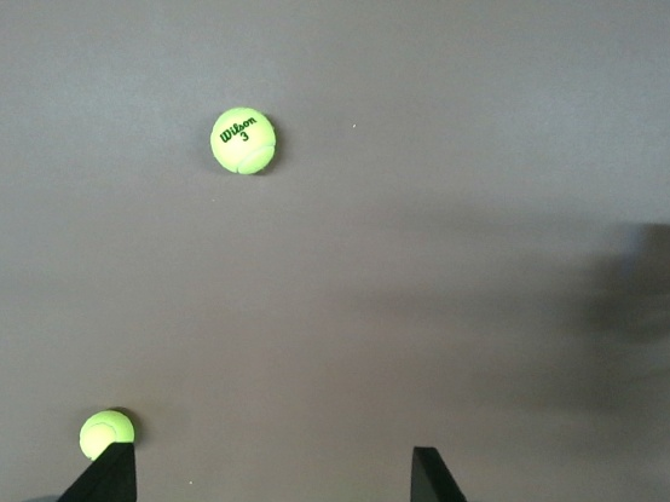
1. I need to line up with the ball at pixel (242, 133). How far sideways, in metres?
Left 0.053 metres.
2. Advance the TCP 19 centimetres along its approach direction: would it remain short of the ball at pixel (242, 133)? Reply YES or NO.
YES.
